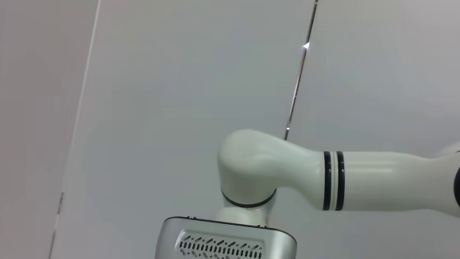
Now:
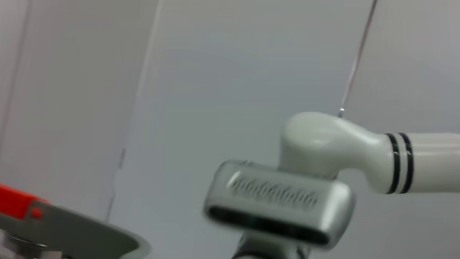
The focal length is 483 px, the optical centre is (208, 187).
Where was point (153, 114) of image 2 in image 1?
[92, 152]
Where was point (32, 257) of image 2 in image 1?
out of view
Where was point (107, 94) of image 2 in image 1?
[39, 137]
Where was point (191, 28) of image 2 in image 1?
[126, 63]
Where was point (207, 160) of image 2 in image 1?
[153, 197]
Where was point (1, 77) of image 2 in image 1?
out of view
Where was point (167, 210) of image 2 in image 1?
[114, 253]
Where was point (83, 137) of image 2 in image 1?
[14, 186]
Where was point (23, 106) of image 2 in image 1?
out of view
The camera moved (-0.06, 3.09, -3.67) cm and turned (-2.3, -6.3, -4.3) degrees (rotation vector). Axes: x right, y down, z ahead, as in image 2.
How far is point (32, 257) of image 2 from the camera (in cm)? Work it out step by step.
In image 1: out of view, so can't triangulate
Depth ≈ 56.5 cm
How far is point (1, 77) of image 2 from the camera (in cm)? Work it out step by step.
In image 1: out of view, so can't triangulate
Depth ≈ 57.4 cm
